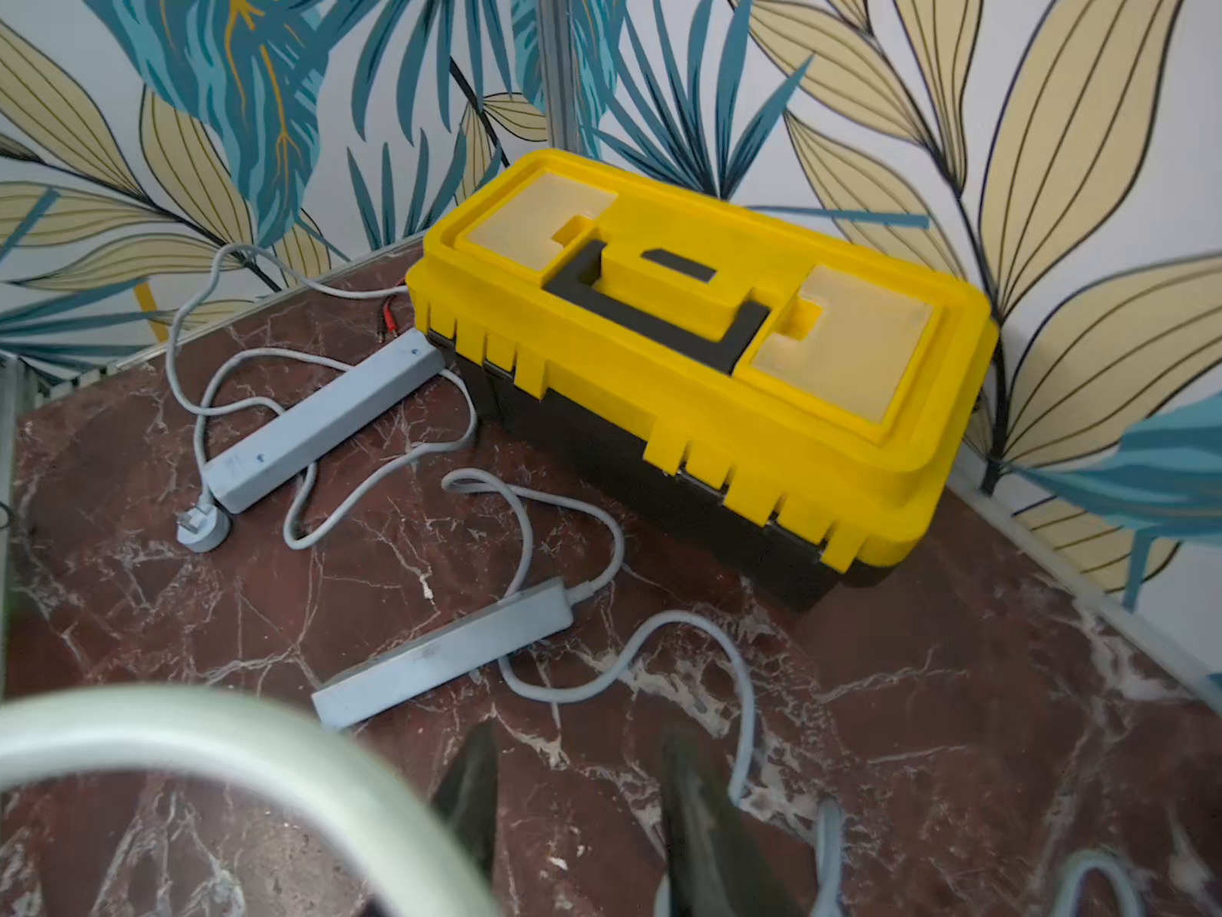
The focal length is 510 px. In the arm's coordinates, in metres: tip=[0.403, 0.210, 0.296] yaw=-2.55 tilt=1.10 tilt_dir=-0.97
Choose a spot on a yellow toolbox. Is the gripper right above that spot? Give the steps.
Yellow toolbox: at (687, 356)
Spot straight below the gripper: (584, 824)
Gap right in the picture ≈ 0.057 m
Gap up in the picture ≈ 0.193 m
Picture right, in the arm's axes = (cos(yaw), sin(yaw)) = (cos(-2.55), sin(-2.55)) = (-0.830, -0.558)
Picture up, in the arm's axes = (-sin(yaw), cos(yaw)) = (0.558, -0.830)
Move = gap right × picture right + gap up × picture up = 0.057 × (-0.830, -0.558) + 0.193 × (0.558, -0.830) = (0.060, -0.192) m
Target = tip + move = (0.403, 0.210) + (0.060, -0.192) = (0.463, 0.018) m
Length of the move = √(0.060² + (-0.192)²) = 0.201 m
Lined up (within 0.02 m)? 0.201 ≥ 0.02, so no
